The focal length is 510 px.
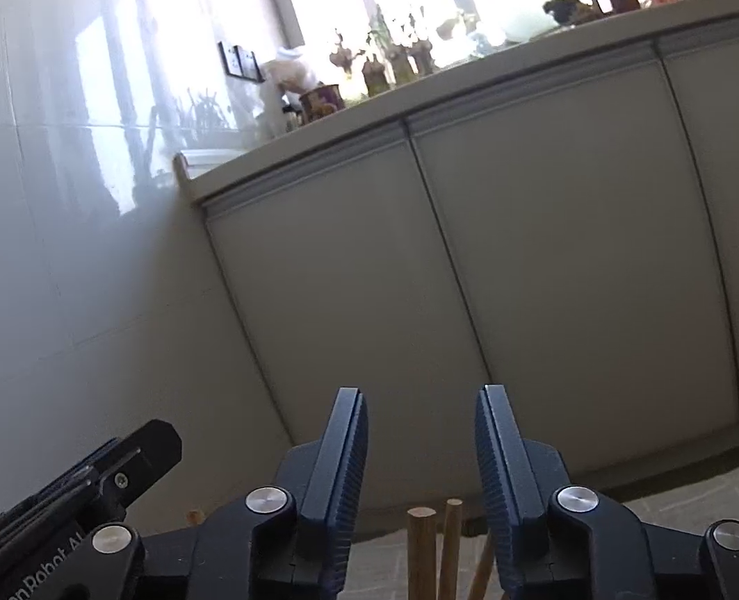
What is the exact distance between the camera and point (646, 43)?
607mm

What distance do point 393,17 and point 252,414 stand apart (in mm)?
1041

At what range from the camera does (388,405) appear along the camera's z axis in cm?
84.8

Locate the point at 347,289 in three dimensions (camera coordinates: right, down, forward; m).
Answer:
(-0.034, -0.015, 0.815)

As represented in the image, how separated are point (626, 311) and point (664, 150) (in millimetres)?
246

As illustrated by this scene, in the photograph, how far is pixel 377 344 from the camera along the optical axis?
2.704 feet

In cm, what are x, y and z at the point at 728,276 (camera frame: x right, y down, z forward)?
(53.8, -2.8, 66.0)

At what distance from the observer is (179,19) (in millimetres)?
890

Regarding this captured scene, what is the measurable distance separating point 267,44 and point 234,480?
1.046 meters

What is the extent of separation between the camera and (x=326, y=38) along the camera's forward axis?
130.6 centimetres

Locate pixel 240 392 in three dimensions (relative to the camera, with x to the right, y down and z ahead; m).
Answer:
(-0.210, 0.151, 0.831)

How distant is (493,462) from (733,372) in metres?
0.834

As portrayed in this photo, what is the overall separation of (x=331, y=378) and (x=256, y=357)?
13.8cm

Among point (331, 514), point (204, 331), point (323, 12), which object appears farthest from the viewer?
point (323, 12)

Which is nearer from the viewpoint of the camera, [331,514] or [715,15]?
[331,514]

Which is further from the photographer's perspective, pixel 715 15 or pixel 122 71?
pixel 122 71

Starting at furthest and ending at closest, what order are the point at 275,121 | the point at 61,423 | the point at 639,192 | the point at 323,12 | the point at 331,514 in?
the point at 323,12 → the point at 275,121 → the point at 639,192 → the point at 61,423 → the point at 331,514

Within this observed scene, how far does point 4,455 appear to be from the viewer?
43.6cm

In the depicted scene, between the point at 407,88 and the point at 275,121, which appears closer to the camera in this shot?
the point at 407,88

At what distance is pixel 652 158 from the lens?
2.134 ft

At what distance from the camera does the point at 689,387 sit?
0.716 metres

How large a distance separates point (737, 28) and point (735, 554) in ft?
2.718

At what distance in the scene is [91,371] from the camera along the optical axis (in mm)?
579
